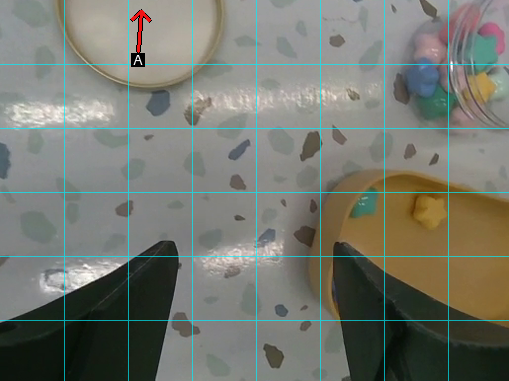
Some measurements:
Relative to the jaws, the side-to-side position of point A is 6.5 cm left.
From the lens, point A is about 21.2 cm away.
